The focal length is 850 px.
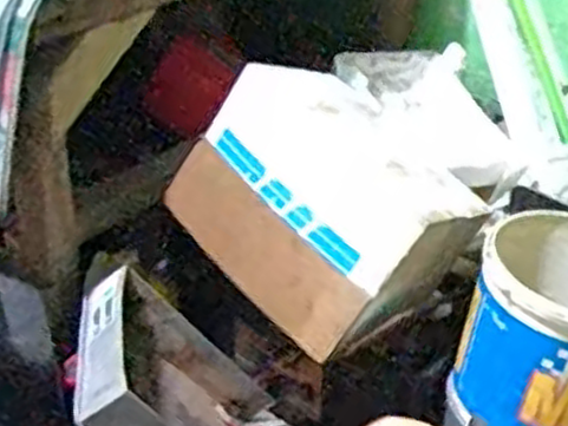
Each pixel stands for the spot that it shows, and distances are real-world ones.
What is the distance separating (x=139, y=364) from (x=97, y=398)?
184 millimetres

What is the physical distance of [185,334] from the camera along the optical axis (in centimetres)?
101.3

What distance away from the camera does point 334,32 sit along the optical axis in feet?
3.918

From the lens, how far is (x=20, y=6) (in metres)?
0.753

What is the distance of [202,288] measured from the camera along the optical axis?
3.516 ft

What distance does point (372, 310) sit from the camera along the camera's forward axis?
85.4cm

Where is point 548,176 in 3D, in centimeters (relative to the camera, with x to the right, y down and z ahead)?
(34.2, -4.7, 106.9)

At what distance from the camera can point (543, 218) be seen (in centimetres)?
90.7

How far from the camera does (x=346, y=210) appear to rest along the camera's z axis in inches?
33.62

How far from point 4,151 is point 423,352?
0.524 m

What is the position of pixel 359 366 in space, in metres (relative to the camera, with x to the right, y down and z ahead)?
(0.094, 0.185, 1.033)

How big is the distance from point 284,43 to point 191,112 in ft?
0.543

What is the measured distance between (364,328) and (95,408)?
0.269 meters

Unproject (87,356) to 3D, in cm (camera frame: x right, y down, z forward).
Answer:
(-18.8, 13.9, 85.0)

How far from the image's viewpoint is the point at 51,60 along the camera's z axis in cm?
80.9

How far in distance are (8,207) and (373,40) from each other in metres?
0.609

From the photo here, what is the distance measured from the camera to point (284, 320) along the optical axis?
0.877m
